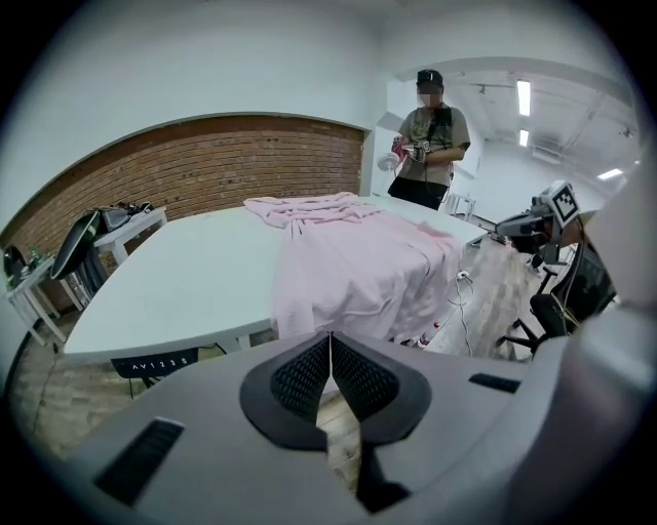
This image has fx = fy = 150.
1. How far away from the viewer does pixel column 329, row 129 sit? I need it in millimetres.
1379 mm
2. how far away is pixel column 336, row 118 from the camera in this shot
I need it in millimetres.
1244 mm
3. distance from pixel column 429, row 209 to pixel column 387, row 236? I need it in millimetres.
567 mm
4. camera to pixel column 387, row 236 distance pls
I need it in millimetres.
312 mm
